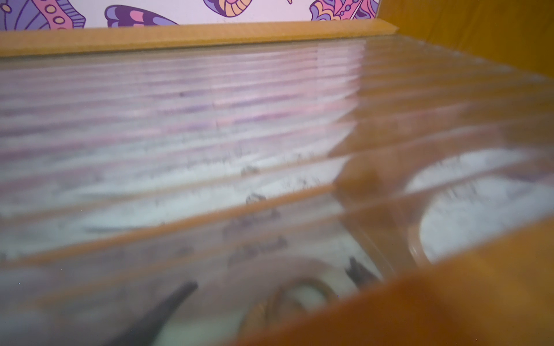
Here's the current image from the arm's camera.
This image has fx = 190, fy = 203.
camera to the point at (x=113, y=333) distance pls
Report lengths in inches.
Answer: 2.5 in
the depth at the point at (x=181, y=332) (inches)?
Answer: 2.6 in
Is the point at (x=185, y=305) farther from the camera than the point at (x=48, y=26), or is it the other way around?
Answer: The point at (x=48, y=26)
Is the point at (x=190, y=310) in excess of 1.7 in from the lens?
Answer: Yes
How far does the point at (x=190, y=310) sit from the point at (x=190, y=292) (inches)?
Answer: 0.2 in
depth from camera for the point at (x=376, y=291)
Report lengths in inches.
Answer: 3.0 in
